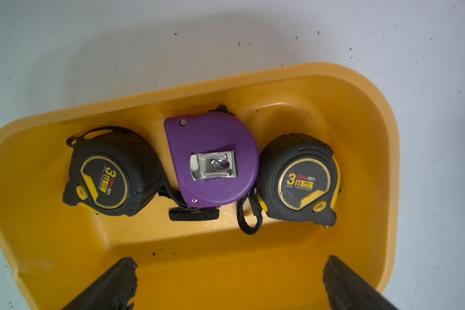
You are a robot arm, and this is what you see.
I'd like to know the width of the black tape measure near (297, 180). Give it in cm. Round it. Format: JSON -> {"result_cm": 6}
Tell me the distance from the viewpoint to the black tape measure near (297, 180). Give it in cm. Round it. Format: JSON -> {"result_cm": 14}
